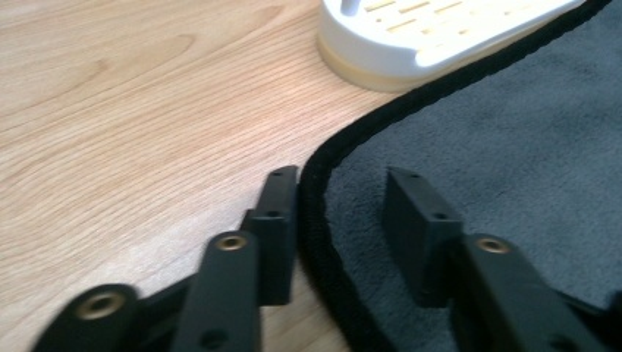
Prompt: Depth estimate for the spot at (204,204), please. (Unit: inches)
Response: I'd say 4.5 in.

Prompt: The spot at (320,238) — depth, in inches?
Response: 3.6 in from the camera.

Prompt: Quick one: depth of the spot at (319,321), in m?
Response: It's about 0.096 m away.

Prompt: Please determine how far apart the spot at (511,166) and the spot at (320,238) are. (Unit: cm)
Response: Roughly 8.8 cm in a straight line.

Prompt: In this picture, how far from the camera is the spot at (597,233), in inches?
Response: That's 4.5 in.

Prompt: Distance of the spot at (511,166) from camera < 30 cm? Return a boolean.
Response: True

